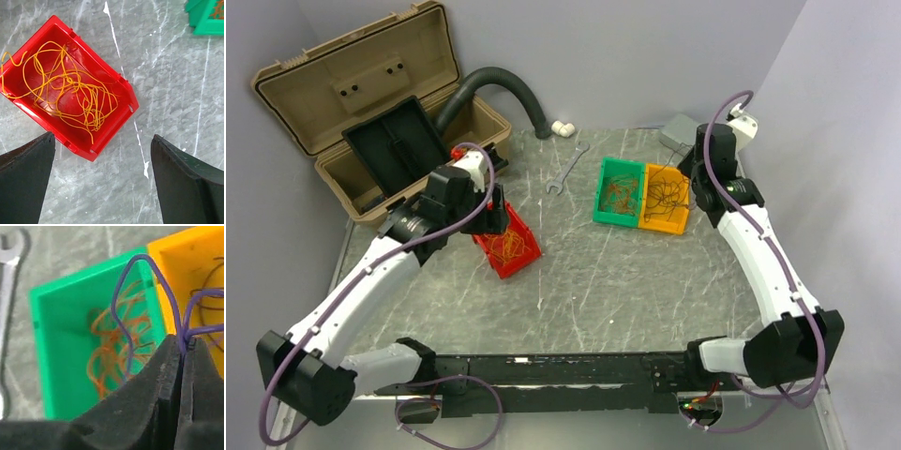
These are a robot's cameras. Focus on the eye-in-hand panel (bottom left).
How far back from the lens is the green bin at [52, 343]? In metres, please. Leave out the unit.

0.423

Which one is more in the foreground, point [104, 328] or point [113, 406]?

point [113, 406]

Distance of point [28, 275] from the lens? In metres, please. Leave out the unit.

0.539

How far does the camera sit from point [110, 348]? In metres, please. Leave out the unit.

0.457

